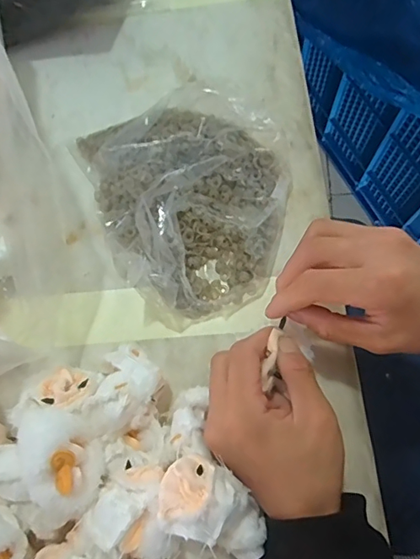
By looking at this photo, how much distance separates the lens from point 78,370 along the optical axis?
1.195ft

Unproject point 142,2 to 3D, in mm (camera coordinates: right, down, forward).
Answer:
(-63, -264, 479)

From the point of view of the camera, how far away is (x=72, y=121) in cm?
44.5

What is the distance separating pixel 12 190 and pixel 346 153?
91.0 cm

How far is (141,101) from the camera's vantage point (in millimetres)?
446

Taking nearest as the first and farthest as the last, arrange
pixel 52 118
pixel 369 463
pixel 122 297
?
pixel 369 463 < pixel 122 297 < pixel 52 118

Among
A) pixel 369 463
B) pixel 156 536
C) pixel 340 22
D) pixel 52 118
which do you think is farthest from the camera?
pixel 340 22

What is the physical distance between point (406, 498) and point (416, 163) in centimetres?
69.1

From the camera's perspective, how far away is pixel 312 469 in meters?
0.28

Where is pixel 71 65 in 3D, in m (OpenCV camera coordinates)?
(-0.129, -0.198, 0.466)

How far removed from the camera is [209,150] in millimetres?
407

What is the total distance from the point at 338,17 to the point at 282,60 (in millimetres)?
545

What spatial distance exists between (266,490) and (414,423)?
0.21 m

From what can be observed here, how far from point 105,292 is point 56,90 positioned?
0.659ft

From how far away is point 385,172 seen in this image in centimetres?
101.5

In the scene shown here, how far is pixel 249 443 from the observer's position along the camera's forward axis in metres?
0.28

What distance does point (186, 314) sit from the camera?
37.5 centimetres

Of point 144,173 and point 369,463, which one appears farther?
point 144,173

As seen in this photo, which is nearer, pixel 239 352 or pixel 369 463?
pixel 239 352

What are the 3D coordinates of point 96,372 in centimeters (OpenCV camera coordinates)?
(-8.6, 7.1, 36.6)

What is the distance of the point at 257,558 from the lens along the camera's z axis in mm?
292

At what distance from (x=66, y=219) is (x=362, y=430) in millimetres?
294

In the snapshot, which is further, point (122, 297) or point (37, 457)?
point (122, 297)
